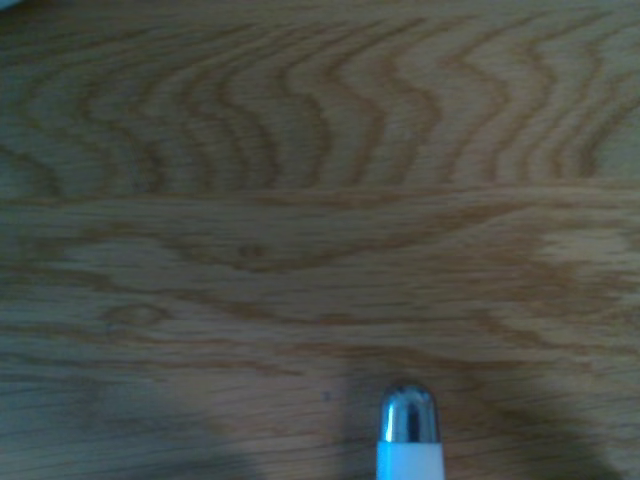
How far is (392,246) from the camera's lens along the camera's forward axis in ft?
0.55

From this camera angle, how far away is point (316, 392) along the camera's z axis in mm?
157

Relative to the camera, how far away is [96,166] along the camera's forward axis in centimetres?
17.1

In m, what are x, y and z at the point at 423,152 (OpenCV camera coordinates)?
(0.027, -0.026, 0.173)

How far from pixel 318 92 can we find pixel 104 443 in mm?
112

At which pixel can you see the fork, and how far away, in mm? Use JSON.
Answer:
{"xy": [408, 432], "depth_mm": 143}

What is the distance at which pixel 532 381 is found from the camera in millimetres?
158

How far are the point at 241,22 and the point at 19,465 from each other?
0.14m

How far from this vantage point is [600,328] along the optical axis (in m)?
0.16

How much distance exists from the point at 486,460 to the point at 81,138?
0.463 ft

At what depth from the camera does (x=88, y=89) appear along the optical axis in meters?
0.18

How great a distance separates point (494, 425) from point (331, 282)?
0.184 feet

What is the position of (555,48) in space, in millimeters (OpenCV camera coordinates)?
(68, -58, 180)

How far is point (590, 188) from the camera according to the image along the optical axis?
0.17 meters

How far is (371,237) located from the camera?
0.547 ft
